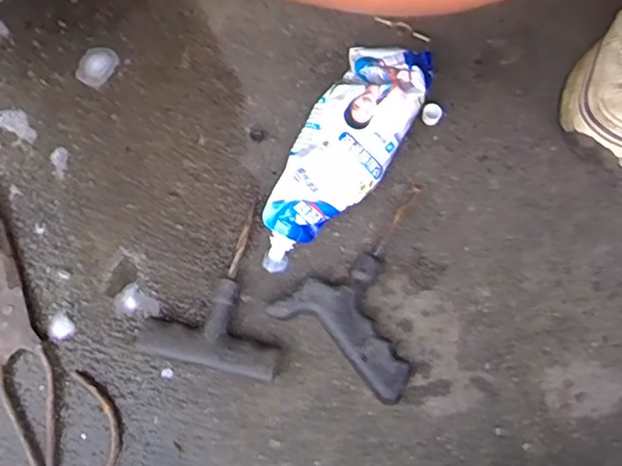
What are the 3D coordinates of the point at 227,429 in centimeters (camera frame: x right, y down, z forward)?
(-5.9, 14.0, 39.7)

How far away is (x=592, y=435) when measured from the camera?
384 millimetres

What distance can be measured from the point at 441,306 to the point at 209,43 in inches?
11.66

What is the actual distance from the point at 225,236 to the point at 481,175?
0.686ft

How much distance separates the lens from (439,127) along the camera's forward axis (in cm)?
45.3

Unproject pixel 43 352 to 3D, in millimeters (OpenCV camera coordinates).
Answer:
(-191, 86, 402)

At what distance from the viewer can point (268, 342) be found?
408 mm

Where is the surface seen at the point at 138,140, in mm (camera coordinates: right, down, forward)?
(-140, -75, 455)

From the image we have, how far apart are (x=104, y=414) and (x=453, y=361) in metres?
0.252

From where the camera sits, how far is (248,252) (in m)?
0.428

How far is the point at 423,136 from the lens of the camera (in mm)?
451

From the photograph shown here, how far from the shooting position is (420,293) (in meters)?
0.415

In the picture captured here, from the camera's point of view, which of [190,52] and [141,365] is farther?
[190,52]

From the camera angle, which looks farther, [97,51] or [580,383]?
[97,51]

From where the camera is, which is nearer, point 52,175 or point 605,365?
point 605,365

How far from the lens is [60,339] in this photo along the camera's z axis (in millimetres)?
416

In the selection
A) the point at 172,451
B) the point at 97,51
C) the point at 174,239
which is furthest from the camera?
the point at 97,51

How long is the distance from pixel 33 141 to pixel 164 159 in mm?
109

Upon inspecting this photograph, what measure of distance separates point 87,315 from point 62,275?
3.7 centimetres

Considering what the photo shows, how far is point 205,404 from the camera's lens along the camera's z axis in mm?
399

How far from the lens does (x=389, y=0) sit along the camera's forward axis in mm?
238

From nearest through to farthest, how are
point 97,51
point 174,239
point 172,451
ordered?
point 172,451 → point 174,239 → point 97,51

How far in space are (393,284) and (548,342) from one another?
12.1 centimetres
